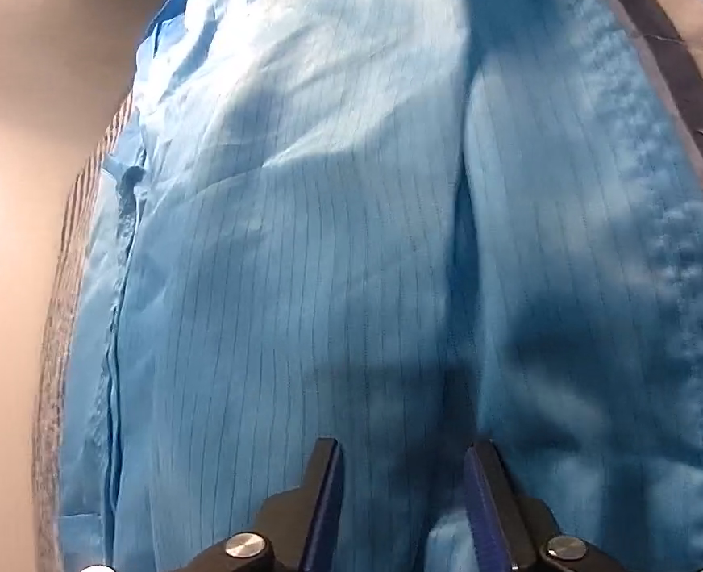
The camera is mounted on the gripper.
[request] Please compare pixel (566,376) and pixel (455,277) and say which is nearer to the camera.
[reply] pixel (566,376)
[request] Could you estimate how far pixel (447,380) is from the camera?
[reply] 14.1 cm
[request] Tell me by how much pixel (309,13) is farther from the camera than pixel (436,172).
[reply] 8.3 cm
[request] If you stretched a string from pixel (169,144) straight to pixel (566,376), how long would it be?
[reply] 30.1 cm
[request] What's the distance from my viewpoint to pixel (461,92)?
[reply] 15.7 cm
[request] What depth does the camera see pixel (169,144) at?
[reply] 32.0 cm
[request] What's the distance between pixel (461,92) and pixel (455,277)?
[reply] 6.5 cm
